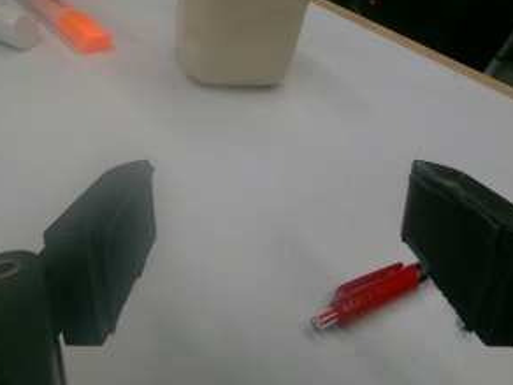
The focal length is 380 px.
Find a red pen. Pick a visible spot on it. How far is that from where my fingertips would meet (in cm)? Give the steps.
Where the fingertips would meet: at (279, 196), depth ≈ 11.2 cm
Red pen: at (371, 290), depth ≈ 16.1 cm
Forward = object depth - fingertip depth = 16.1 - 11.2 = 4.9 cm
Right of the fingertips ≈ 4.3 cm
Down from the fingertips ≈ 4.3 cm
Straight-line distance = √(forward² + right² + down²) = √(4.9² + 4.3² + 4.3²) = 7.8 cm
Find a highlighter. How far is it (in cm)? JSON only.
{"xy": [78, 27], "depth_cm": 28.5}
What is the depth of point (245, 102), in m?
0.274
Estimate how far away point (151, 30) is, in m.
0.335
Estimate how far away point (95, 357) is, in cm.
13.0
